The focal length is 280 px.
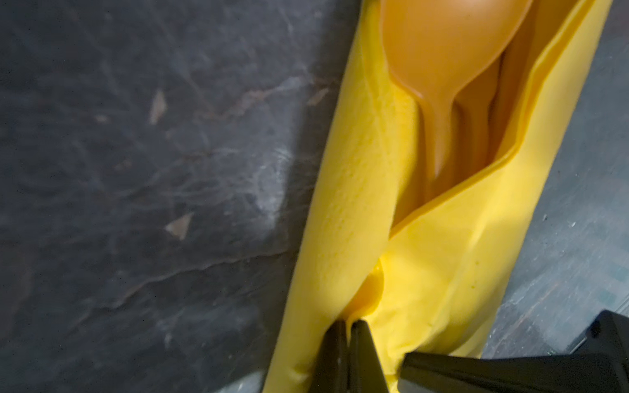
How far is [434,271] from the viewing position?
96 mm

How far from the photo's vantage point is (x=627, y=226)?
0.810ft

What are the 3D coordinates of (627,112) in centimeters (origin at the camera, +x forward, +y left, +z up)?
(15.1, -19.9, 5.0)

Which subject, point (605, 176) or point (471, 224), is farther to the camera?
point (605, 176)

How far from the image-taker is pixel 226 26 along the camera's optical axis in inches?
2.16

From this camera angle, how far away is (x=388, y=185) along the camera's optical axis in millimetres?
72

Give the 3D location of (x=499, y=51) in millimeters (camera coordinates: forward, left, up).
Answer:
(67, -50, 36)

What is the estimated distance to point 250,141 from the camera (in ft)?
0.214

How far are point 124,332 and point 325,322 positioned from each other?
1.92 inches

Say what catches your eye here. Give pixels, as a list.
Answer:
- utensils (482,112)

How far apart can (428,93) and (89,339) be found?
96 mm

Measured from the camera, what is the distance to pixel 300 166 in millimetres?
73

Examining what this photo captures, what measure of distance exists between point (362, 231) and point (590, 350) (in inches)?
5.01

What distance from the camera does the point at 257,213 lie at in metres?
0.073

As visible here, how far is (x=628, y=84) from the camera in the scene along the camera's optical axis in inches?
5.46

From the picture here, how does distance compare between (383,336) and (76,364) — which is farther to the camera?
(383,336)

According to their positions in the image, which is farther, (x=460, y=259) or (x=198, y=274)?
(x=460, y=259)

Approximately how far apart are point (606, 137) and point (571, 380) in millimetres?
143
